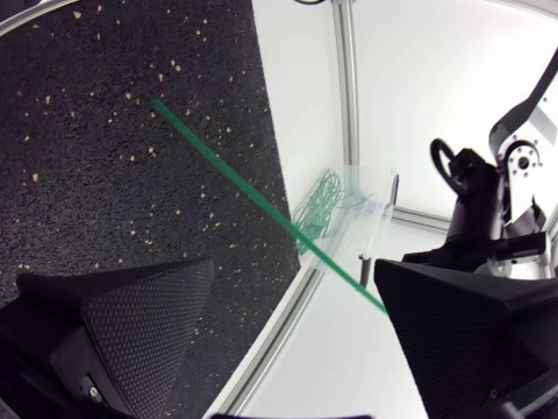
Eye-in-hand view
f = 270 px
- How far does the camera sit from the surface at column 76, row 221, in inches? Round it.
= 7
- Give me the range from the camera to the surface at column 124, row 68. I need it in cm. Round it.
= 18
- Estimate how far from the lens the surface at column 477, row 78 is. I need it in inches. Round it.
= 18
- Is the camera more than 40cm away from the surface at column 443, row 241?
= Yes.
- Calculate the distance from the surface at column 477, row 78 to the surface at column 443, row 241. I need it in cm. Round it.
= 52
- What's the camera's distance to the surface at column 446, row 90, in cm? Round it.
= 52
